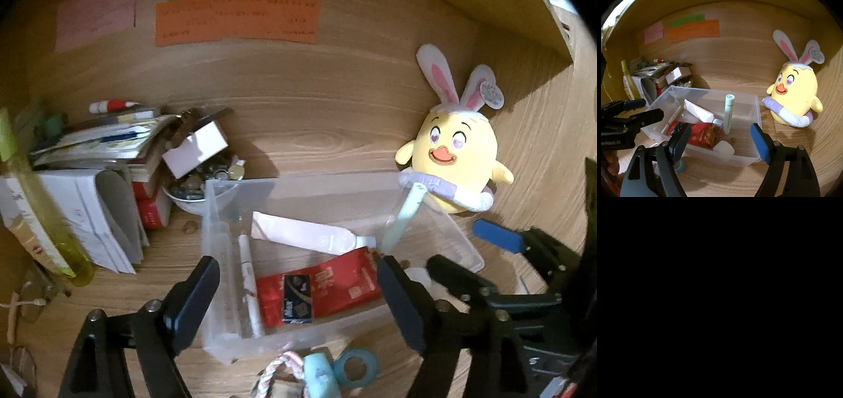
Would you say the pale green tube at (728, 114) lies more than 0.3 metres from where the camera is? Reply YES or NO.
NO
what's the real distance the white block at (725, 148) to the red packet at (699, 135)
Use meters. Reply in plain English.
approx 0.065 metres
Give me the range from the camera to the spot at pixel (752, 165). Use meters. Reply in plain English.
Around 0.153 metres.
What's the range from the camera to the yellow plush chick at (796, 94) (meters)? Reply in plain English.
Roughly 0.158 metres.
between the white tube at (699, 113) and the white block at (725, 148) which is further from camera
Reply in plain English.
That would be the white tube.
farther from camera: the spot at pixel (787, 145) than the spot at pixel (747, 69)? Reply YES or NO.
NO
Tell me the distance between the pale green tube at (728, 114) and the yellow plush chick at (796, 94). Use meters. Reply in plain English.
Straight line: 0.160 metres.
